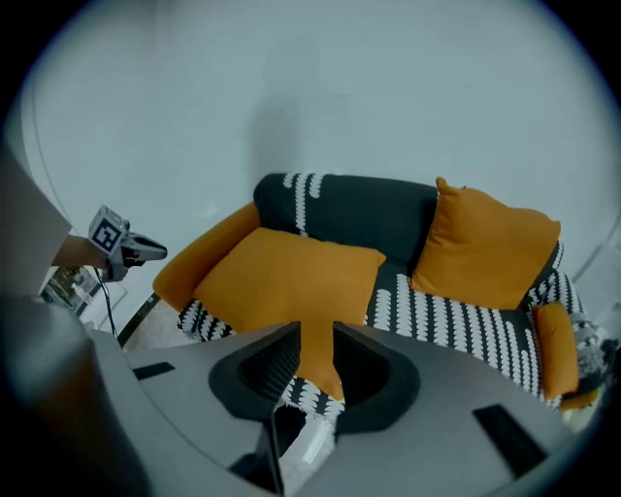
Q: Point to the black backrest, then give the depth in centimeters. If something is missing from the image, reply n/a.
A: (359, 208), 50 cm
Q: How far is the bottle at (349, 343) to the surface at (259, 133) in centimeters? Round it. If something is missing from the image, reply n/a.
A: n/a
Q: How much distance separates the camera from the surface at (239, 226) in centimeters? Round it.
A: Approximately 59 cm.
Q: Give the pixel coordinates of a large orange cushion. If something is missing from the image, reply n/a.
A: (286, 282)
